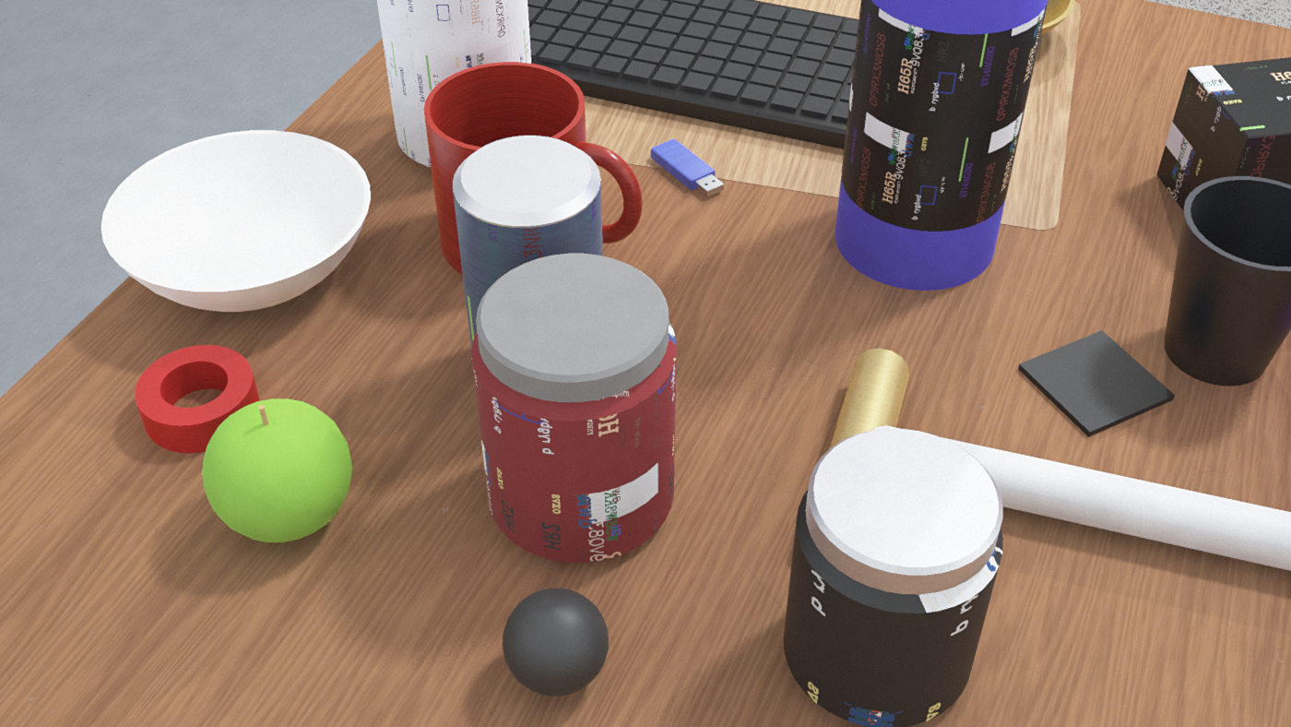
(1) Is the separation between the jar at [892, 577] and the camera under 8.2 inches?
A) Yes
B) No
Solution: B
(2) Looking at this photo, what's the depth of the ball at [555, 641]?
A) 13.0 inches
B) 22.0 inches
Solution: B
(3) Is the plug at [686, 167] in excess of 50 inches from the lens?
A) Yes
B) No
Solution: B
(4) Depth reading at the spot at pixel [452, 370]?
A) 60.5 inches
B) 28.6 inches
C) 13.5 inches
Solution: B
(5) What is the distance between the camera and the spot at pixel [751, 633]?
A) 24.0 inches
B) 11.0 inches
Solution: A
